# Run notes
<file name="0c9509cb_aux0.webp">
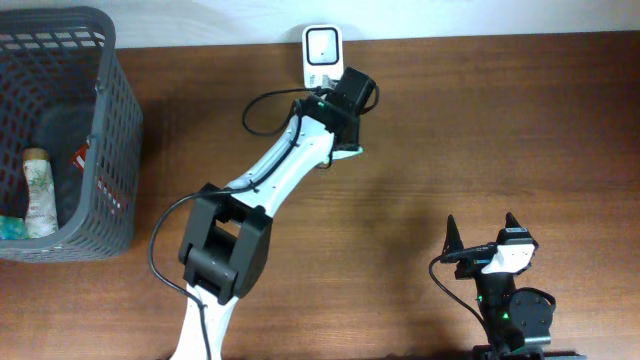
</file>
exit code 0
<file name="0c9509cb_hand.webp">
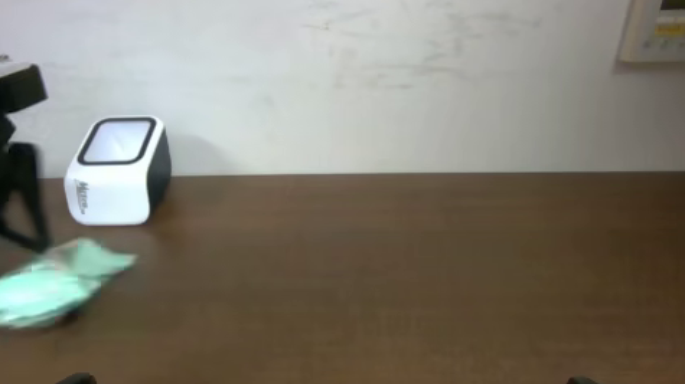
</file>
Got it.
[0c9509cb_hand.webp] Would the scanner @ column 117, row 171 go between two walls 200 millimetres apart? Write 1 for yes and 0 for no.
1
